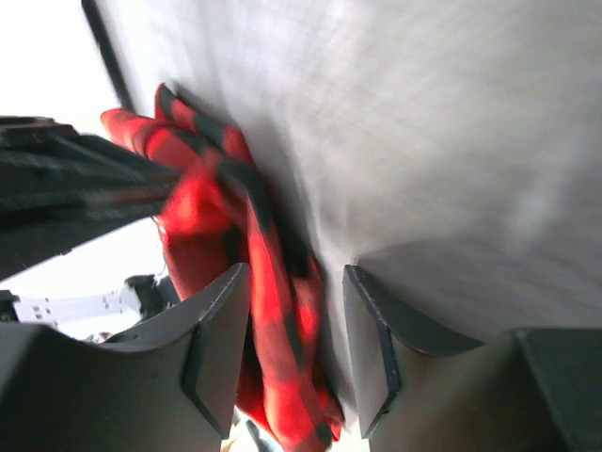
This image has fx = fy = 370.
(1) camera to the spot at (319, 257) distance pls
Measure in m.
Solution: Around 0.178 m
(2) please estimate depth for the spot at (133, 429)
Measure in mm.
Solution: Around 54 mm
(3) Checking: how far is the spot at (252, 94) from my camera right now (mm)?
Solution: Around 167 mm
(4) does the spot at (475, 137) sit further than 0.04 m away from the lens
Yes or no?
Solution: Yes
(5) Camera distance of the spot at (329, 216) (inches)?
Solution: Around 6.0 in
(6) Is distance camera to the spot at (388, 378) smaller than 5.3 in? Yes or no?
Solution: Yes
